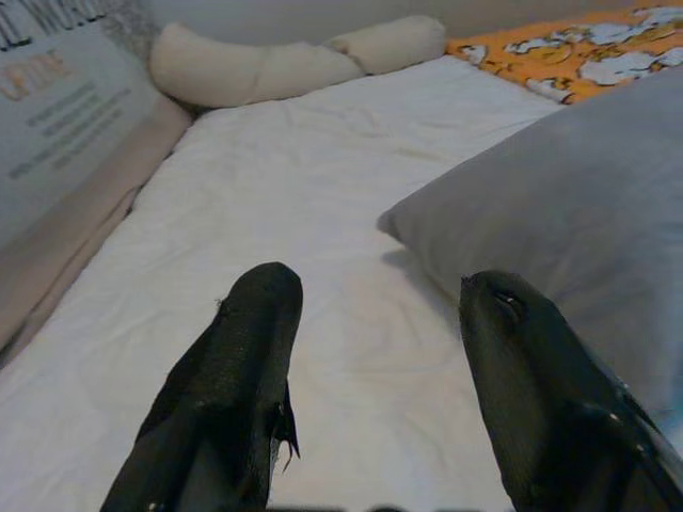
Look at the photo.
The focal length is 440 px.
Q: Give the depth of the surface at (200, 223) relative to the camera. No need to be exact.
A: 61 cm
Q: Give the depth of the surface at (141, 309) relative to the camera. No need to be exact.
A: 46 cm
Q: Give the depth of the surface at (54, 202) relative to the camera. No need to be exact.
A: 61 cm
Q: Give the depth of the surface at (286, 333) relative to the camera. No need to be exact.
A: 8 cm
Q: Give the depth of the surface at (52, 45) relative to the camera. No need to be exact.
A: 71 cm
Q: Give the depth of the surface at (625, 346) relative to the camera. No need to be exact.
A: 21 cm
